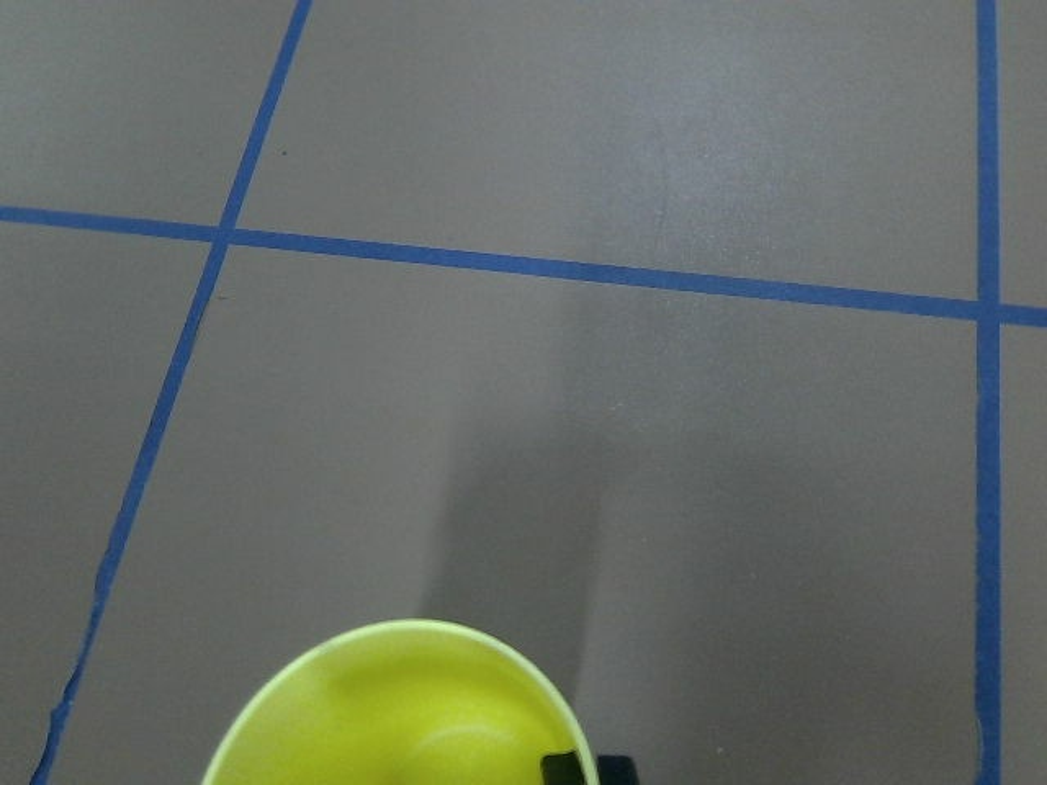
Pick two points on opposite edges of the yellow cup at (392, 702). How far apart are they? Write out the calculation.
Actual size ≈ 7.6 cm
Opposite edges: (249, 702), (565, 702)
Size in pixels = 565 - 249 = 316 px
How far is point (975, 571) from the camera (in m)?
0.33
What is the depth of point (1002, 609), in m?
0.32
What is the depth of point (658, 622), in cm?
33.6
